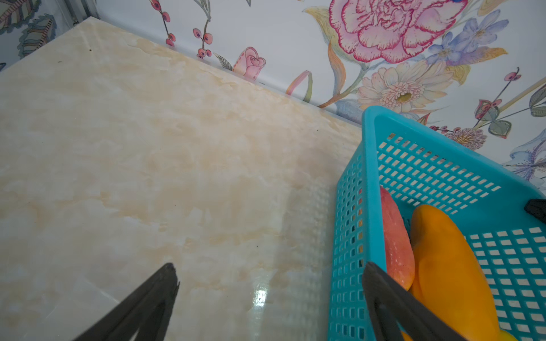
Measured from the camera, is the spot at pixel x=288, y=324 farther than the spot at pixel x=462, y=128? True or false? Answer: False.
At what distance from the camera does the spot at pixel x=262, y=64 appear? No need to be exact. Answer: About 0.34 meters.
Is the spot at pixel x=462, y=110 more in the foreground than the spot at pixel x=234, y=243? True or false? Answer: False.
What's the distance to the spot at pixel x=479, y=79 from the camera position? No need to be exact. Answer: About 0.30 meters from the camera.
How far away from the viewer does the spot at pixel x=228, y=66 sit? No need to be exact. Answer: Estimated at 0.35 meters.
